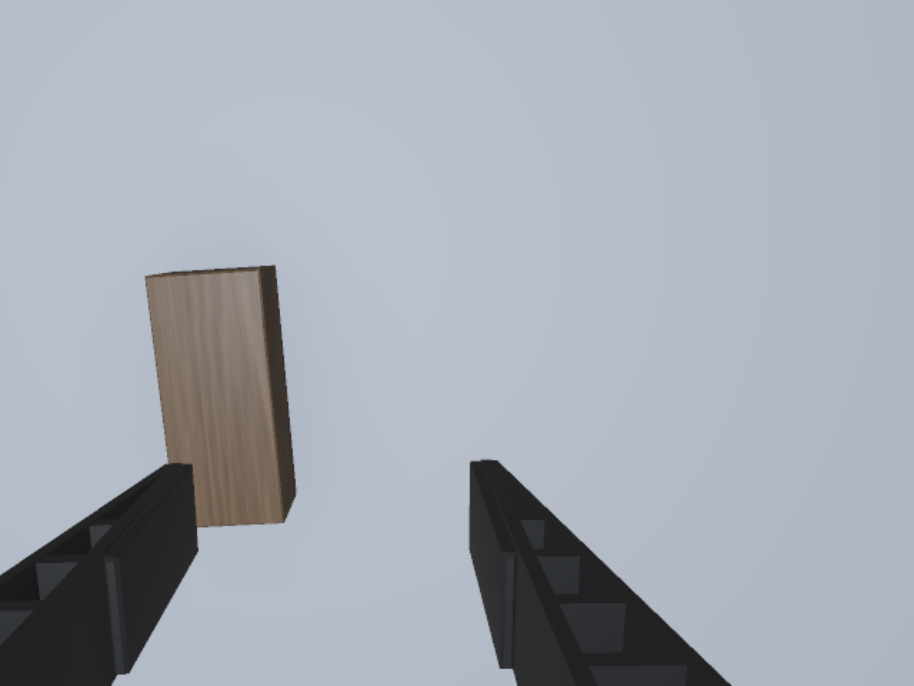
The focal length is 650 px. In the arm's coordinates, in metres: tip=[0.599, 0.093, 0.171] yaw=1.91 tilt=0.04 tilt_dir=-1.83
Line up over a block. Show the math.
Block: pixel (224, 390)
Where the gripper would land: (363, 391)
Gap right in the image ≈ -0.037 m
Gap up in the image ≈ 0.006 m
Image right, in the arm's axes = (cos(yaw), sin(yaw)) = (cos(1.91), sin(1.91)) = (-0.333, 0.943)
Image up, in the arm's axes = (-sin(yaw), cos(yaw)) = (-0.943, -0.333)
Move = gap right · image right + gap up · image up = -0.037 · (-0.333, 0.943) + 0.006 · (-0.943, -0.333) = (0.007, -0.037) m
New position = tip + move = (0.599, 0.093) + (0.007, -0.037) = (0.606, 0.056) m
Length of the move = √(0.007² + (-0.037)²) = 0.038 m
Lined up already (within 0.02 m)? 0.038 ≥ 0.02, so no
